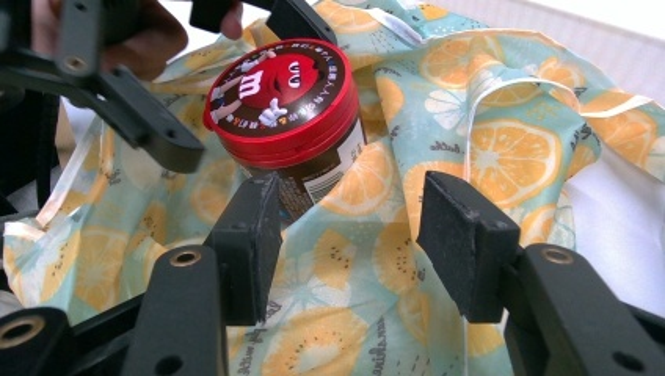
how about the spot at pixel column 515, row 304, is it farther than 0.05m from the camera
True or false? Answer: True.
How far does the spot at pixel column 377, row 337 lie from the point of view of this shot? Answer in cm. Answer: About 11.9cm.
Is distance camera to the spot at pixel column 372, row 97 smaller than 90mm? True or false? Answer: False.
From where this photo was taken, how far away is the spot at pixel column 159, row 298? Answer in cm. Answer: About 5.8cm.
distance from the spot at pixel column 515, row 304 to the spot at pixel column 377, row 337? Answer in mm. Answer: About 61mm.
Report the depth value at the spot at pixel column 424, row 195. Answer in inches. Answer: About 3.8in.
